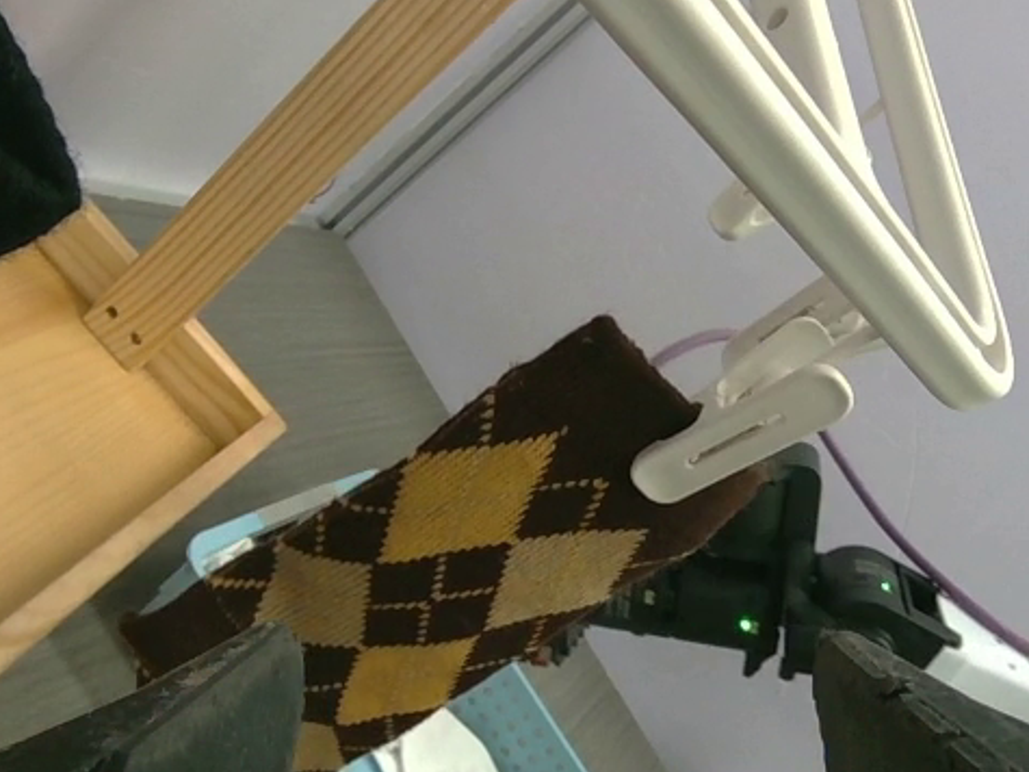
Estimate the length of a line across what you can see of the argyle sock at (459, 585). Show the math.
True size ~ 6.6 cm
Edge pixels: (380, 472), (512, 661)
Size in the image = sqrt((512 - 380)**2 + (661 - 472)**2) = 231 px
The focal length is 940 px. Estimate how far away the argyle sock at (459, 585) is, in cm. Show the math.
Depth = focal length * true size / size in the image = 940 * 6.6 / 231 = 26.9 cm
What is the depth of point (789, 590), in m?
0.47
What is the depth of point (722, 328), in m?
0.89
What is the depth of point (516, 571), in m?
0.25
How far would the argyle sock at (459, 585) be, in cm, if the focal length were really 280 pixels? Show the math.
Depth = focal length * true size / size in the image = 280 * 6.6 / 231 = 8.0 cm
